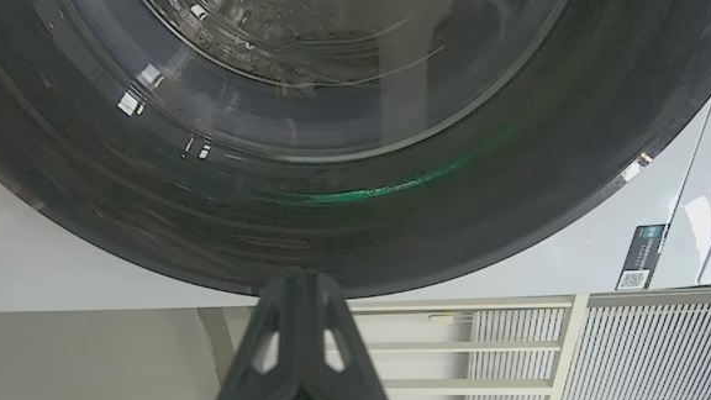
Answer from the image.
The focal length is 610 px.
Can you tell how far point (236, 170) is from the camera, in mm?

Depth: 444 millimeters.

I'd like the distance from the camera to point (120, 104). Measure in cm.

Around 41.3 centimeters.

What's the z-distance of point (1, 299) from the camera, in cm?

47.1 centimeters or so.

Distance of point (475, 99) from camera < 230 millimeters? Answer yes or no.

No

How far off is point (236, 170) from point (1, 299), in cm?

Straight line: 23.4 centimeters.

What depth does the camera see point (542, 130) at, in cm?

I'd say 41.3 centimeters.

